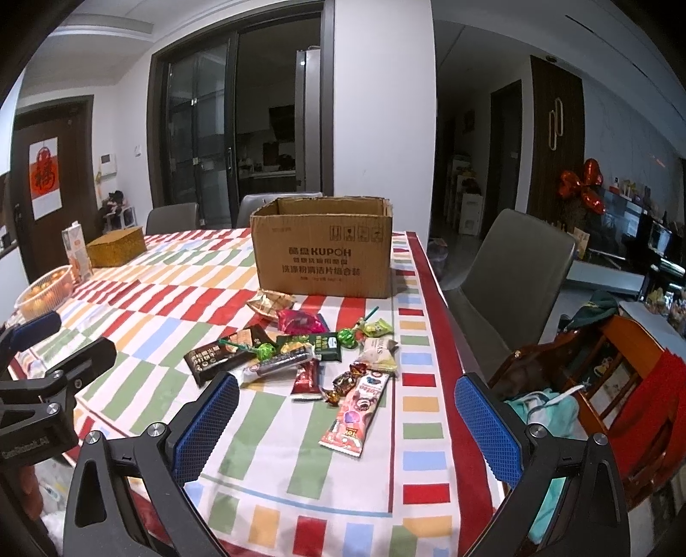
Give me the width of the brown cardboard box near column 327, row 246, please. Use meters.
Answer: Somewhere near 0.228 m.
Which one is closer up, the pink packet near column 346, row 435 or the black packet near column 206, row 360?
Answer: The pink packet is closer to the camera.
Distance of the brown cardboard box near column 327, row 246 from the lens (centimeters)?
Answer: Maybe 41.5 cm.
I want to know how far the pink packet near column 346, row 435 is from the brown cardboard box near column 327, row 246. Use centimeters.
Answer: 28.6 cm or so.
